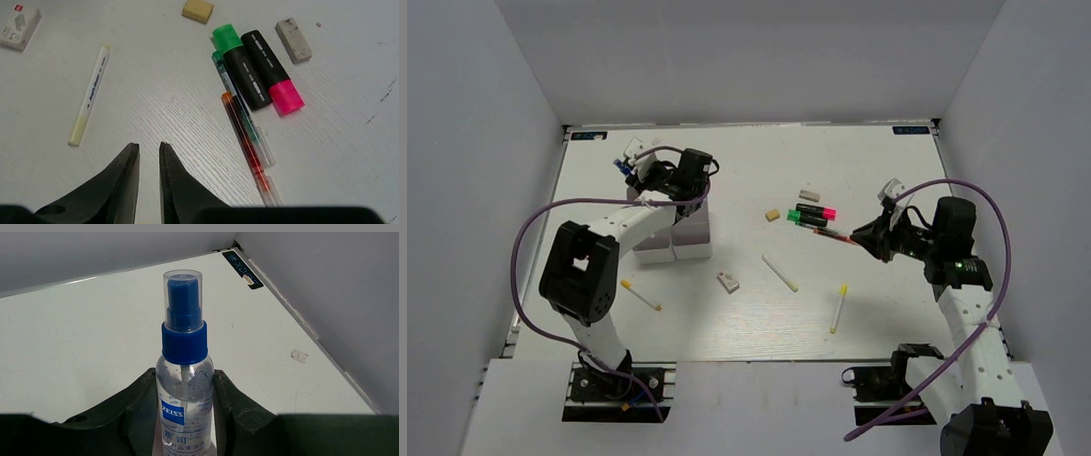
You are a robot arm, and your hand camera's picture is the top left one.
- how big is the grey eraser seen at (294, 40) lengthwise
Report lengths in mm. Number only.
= 57
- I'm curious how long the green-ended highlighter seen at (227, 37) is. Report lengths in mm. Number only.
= 105
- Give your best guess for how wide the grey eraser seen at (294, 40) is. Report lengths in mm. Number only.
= 25
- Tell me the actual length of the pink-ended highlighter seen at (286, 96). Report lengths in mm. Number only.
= 104
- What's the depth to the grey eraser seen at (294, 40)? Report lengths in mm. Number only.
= 374
